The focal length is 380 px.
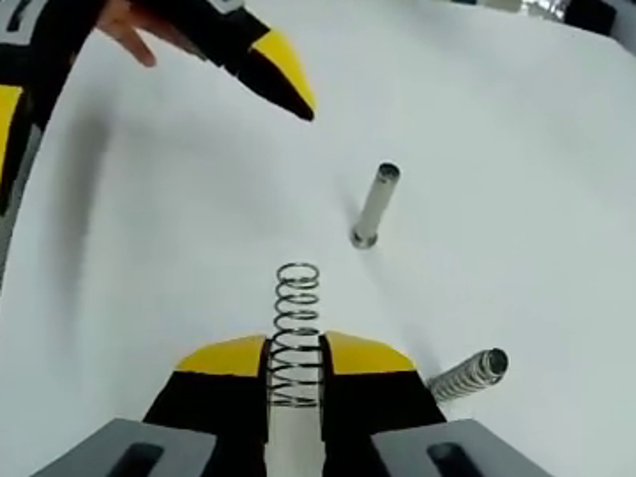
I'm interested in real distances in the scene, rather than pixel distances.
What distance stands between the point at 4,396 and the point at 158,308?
0.105m

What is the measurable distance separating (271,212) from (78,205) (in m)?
0.126

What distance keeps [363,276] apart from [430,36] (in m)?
0.371

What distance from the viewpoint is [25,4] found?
0.100m

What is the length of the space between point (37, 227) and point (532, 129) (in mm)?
435

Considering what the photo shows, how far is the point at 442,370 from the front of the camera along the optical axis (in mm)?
183

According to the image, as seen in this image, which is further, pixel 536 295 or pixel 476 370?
pixel 536 295

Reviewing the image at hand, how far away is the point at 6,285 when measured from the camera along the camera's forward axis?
16.4 cm

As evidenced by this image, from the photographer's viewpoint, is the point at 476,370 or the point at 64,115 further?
the point at 64,115

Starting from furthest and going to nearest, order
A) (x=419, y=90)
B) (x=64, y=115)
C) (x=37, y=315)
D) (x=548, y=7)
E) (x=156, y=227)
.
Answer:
1. (x=548, y=7)
2. (x=419, y=90)
3. (x=64, y=115)
4. (x=156, y=227)
5. (x=37, y=315)

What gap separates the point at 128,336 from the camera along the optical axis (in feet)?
0.551

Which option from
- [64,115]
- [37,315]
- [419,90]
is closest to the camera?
[37,315]

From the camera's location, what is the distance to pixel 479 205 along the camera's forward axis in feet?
0.834

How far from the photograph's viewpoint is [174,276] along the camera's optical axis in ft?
0.631

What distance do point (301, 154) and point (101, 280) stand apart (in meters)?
0.157

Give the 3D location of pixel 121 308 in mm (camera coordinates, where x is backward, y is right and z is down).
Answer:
(-176, -101, 40)

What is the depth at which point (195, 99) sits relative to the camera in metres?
0.281

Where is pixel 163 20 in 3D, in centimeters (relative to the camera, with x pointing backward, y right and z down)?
(-17.8, -9.0, -12.6)

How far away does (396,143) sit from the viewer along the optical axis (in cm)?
28.0

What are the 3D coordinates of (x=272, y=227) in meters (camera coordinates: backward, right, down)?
(-0.221, -0.026, -0.007)

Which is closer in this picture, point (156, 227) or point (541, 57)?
point (156, 227)

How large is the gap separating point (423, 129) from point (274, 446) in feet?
0.846

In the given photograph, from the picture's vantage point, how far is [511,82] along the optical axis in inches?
15.07
